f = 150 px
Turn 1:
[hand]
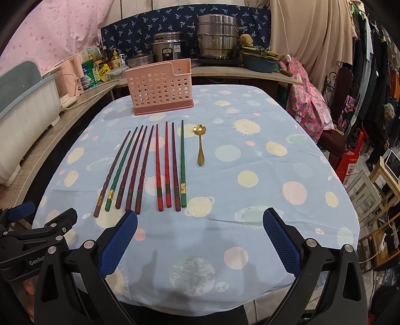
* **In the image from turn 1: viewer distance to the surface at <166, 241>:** 180 millimeters
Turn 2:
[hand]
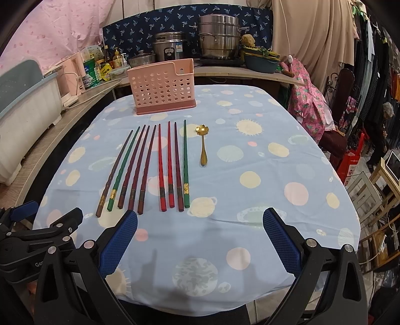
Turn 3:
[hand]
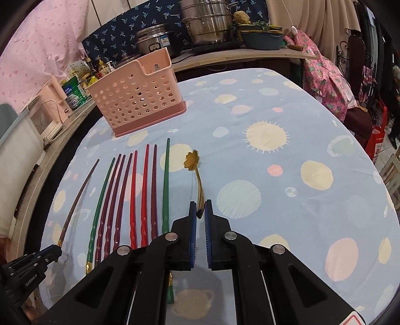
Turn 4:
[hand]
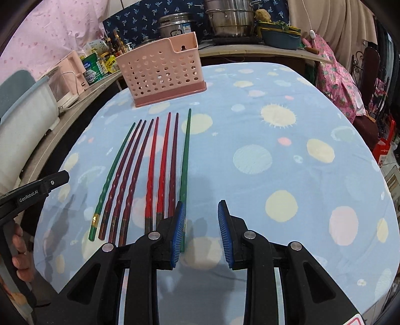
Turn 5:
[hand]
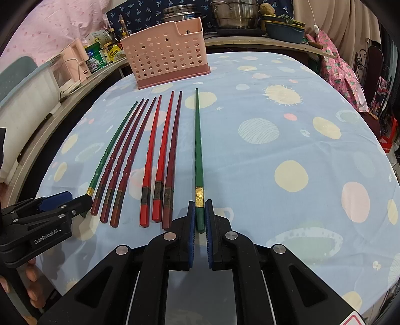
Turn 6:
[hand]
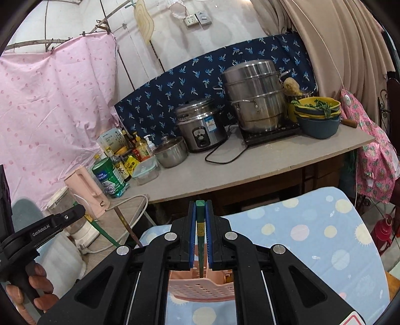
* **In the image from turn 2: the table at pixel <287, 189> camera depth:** 225 millimeters
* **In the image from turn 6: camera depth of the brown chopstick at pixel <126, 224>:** 244 millimeters
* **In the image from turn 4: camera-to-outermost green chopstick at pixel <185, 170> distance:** 191 millimeters
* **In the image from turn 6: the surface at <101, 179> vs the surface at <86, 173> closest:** The surface at <86, 173>
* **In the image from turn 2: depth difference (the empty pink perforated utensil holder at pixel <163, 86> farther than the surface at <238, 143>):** 67 millimeters
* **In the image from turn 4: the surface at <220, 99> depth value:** 286 millimeters
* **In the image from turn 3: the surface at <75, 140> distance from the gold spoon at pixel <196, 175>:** 505 millimeters
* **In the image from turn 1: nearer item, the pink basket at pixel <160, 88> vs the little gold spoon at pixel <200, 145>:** The little gold spoon
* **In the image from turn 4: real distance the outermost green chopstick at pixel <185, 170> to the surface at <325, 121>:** 253 millimeters
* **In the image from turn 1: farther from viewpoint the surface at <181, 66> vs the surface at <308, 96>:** The surface at <308, 96>
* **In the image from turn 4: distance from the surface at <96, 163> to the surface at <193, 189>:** 207 millimeters
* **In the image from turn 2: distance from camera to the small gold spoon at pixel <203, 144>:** 313 millimeters
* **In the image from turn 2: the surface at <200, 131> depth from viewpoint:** 340 millimeters
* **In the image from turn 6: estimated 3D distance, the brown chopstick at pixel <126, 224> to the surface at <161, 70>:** 1097 millimeters
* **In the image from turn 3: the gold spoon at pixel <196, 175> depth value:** 199 millimeters
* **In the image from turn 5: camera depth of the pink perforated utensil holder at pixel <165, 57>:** 274 millimeters
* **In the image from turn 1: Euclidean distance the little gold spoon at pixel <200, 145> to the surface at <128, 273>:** 258 millimeters
